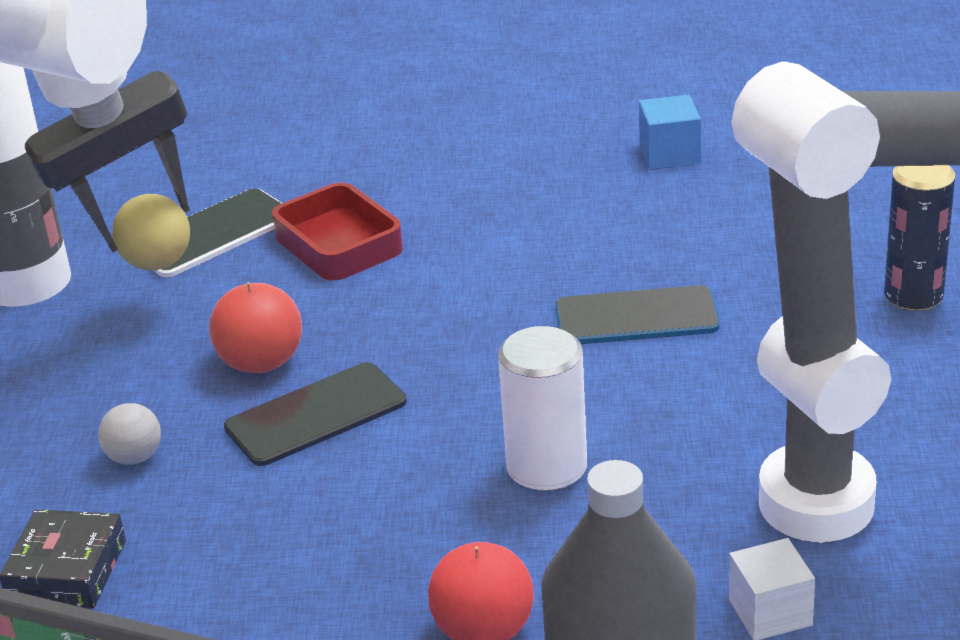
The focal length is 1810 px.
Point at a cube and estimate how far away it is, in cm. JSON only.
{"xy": [670, 132], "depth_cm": 184.8}
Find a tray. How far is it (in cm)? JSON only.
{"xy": [337, 231], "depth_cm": 180.7}
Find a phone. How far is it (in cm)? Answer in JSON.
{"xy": [225, 228], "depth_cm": 181.6}
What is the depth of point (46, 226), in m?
1.72
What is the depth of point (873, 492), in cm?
138.9
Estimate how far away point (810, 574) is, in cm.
129.7
